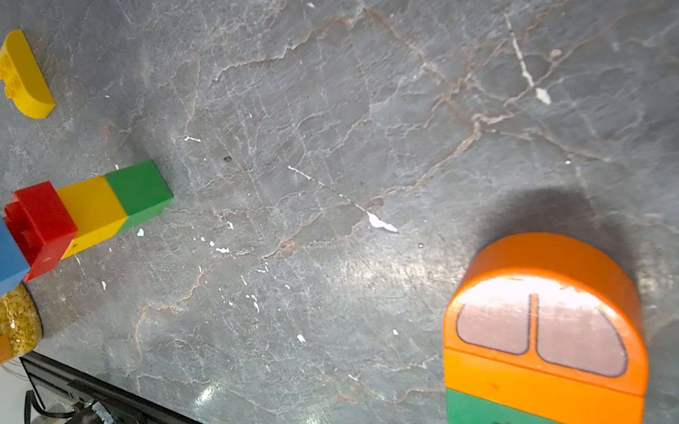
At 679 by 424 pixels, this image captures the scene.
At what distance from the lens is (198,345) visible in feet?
1.093

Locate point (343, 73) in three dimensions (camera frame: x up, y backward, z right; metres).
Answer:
(0.060, -0.190, 0.001)

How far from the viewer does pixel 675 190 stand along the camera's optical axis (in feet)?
0.482

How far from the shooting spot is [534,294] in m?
0.148

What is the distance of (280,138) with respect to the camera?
0.720 feet

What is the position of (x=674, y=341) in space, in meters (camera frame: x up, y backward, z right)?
(-0.044, -0.162, 0.121)

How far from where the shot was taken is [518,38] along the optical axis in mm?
153

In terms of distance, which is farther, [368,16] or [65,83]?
[65,83]

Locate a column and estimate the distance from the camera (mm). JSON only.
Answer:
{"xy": [78, 223], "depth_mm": 219}

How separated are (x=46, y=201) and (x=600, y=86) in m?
0.259

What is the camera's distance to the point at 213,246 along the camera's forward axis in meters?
0.279

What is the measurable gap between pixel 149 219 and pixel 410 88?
0.232 metres

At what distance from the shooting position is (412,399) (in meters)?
0.233

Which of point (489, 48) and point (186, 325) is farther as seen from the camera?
point (186, 325)

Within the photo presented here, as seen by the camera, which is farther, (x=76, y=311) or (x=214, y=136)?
(x=76, y=311)

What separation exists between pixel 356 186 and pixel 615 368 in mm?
120

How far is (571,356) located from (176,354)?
323mm

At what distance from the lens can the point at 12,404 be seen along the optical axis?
2.125 feet
